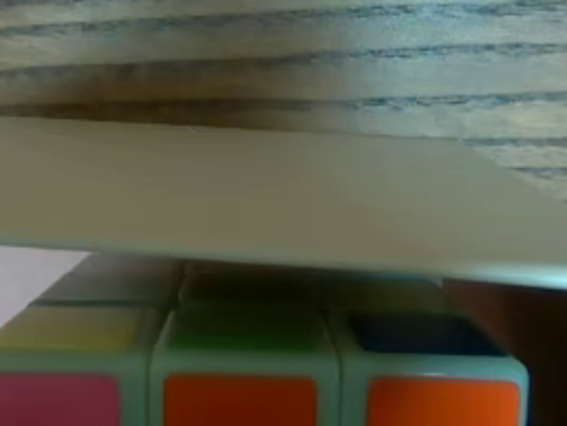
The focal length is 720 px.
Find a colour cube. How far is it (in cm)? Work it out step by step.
Location: (243, 393)
Edge pixels: (150, 419), (335, 423)
Apparent size = sqrt((335 - 150)**2 + (423 - 419)**2) = 185 px
True size ~ 1.8 cm
Depth = focal length * true size / apparent size = 720 * 1.8 / 185 = 7.0 cm
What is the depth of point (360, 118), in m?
0.155
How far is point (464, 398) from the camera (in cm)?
6.8
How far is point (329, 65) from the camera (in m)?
0.153
